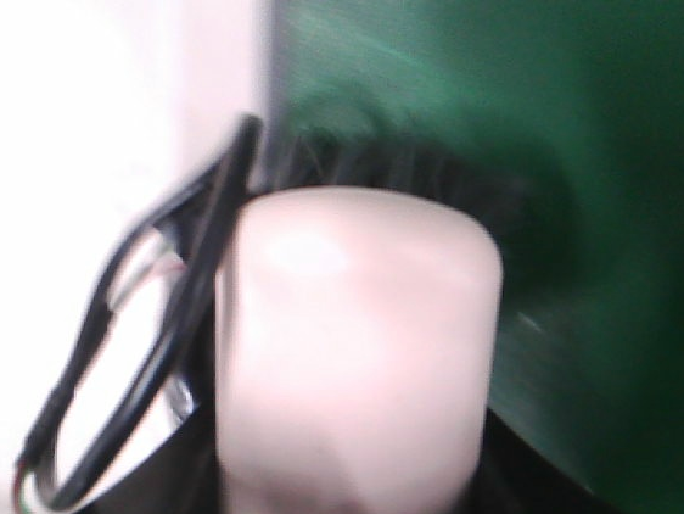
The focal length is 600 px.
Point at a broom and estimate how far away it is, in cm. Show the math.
Pixel: (393, 173)
Endpoints: (274, 151), (524, 204)
Apparent size = sqrt((524 - 274)**2 + (204 - 151)**2) = 256 px
Physical size ~ 7.0 cm
Depth = focal length * physical size / apparent size = 600 * 7.0 / 256 = 16.4 cm
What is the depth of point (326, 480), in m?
0.088
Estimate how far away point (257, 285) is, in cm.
9.3
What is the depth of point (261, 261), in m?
0.092
